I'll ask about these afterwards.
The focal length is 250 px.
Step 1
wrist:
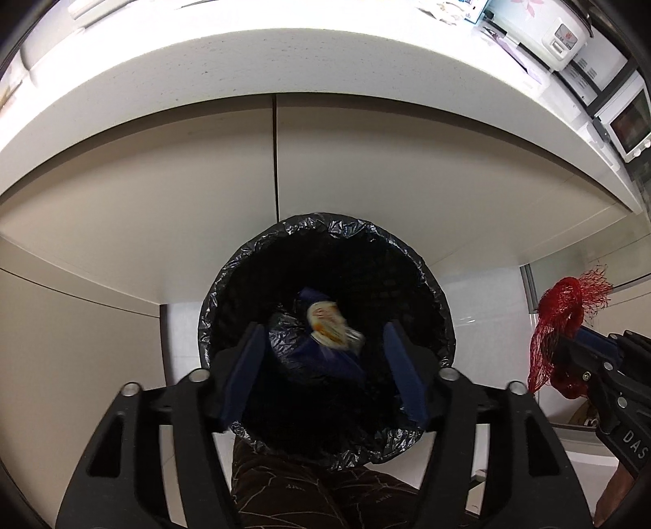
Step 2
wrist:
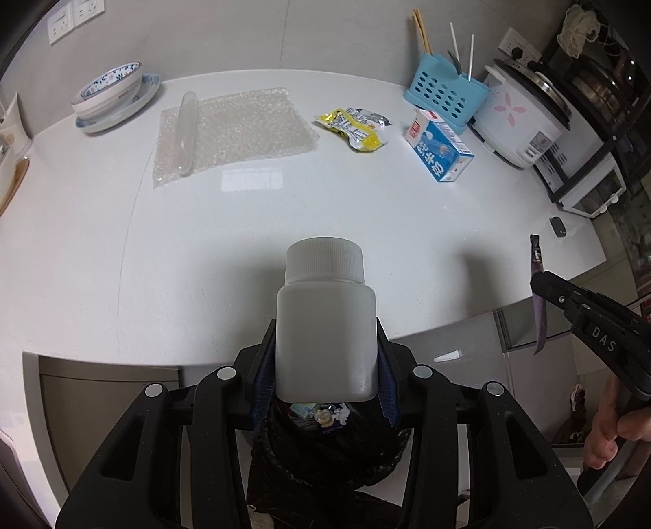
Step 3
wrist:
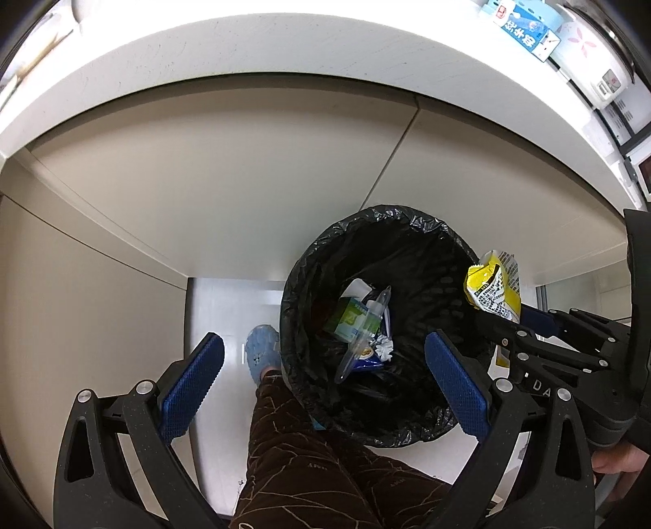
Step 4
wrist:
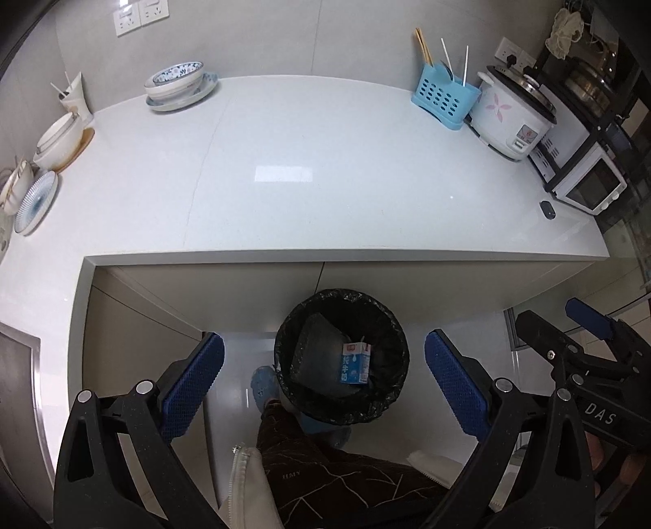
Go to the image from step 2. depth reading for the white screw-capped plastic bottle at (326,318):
92 mm
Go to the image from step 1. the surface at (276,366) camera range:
430 mm
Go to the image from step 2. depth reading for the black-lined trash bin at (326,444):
485 mm
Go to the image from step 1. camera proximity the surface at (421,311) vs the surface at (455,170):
the surface at (455,170)
